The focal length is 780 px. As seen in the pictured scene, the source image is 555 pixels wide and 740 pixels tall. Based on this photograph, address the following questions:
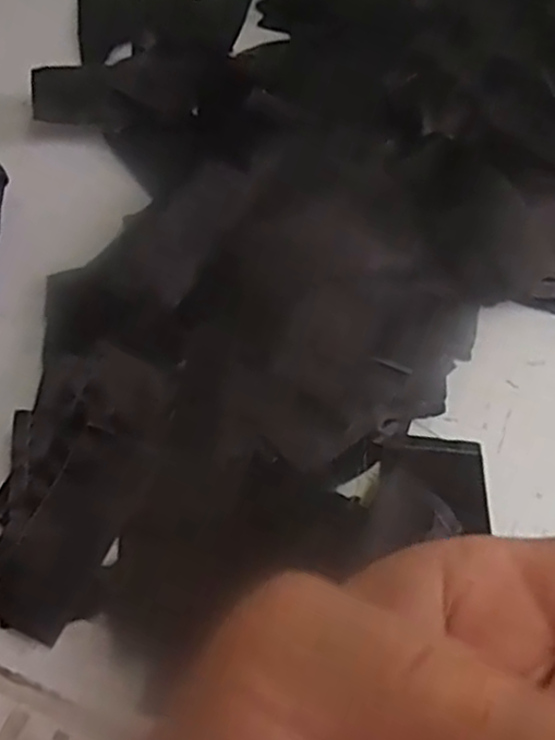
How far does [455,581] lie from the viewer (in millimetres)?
145

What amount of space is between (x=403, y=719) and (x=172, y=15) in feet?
2.177

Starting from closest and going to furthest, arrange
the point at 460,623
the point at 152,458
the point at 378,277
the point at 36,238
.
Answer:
the point at 460,623, the point at 152,458, the point at 378,277, the point at 36,238

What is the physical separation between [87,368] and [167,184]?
151 millimetres

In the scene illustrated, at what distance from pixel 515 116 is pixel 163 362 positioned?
0.922 ft

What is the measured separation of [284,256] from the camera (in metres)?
0.475

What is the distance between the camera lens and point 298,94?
0.534 m

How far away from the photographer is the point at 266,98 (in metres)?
0.539

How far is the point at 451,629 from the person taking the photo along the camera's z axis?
141 mm

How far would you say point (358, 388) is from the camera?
446 millimetres

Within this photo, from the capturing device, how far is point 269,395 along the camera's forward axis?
0.442 metres

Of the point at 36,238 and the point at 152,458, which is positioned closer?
the point at 152,458

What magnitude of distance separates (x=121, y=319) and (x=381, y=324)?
0.155 metres

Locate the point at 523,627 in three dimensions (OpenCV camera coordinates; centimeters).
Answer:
(4.2, 4.4, 13.8)

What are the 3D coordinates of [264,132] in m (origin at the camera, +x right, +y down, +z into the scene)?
(-0.009, -0.162, 0.520)

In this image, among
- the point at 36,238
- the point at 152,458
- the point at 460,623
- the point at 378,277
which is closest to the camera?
the point at 460,623

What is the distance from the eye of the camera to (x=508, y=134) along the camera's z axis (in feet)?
1.620

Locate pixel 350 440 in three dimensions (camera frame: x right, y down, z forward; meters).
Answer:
(0.040, 0.039, 0.437)

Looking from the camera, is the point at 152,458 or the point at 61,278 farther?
the point at 61,278

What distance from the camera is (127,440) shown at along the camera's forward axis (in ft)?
1.401

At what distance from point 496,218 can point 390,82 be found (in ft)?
0.418

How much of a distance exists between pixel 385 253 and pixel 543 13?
22.7 centimetres
